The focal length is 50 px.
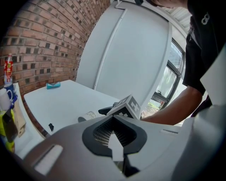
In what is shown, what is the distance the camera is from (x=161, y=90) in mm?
1111

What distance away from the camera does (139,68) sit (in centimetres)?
73.2

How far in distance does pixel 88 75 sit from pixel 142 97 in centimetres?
98.8

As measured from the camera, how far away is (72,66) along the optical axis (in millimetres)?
655

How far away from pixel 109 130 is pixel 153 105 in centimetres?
233.0

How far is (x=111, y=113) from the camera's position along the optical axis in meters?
0.14

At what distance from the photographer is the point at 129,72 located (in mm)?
761

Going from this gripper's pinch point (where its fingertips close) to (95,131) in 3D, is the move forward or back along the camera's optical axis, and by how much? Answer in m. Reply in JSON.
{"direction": "back", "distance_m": 0.051}

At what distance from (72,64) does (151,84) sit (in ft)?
4.19

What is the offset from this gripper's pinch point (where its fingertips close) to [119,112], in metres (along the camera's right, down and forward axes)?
(0.009, 0.005, 0.018)

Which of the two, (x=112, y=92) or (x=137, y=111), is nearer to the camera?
(x=137, y=111)

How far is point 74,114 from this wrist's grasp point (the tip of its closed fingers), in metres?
0.29

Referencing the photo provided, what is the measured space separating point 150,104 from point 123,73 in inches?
69.31

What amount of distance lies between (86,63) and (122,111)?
927 mm

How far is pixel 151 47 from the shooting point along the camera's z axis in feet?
1.99

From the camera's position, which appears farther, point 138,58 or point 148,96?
point 148,96

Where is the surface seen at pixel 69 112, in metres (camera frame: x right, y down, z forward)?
(-0.257, 0.136, 0.247)

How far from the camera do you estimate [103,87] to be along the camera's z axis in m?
0.86

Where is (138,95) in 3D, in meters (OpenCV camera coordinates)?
(0.432, 0.099, 0.853)

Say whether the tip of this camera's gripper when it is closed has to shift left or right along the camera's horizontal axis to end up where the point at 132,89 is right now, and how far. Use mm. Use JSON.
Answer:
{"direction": "right", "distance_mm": 312}

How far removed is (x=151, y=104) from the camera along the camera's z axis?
1.74m

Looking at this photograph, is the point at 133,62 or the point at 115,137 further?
the point at 133,62

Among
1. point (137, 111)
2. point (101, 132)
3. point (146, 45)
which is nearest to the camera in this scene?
point (101, 132)

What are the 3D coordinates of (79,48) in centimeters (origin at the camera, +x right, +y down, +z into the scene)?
(-50.5, -62.3, 61.6)

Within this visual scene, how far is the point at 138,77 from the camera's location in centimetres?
77.1

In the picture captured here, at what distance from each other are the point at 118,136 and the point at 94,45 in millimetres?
1036

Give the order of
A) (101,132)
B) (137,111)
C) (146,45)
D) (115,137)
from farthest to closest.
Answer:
(146,45), (115,137), (137,111), (101,132)
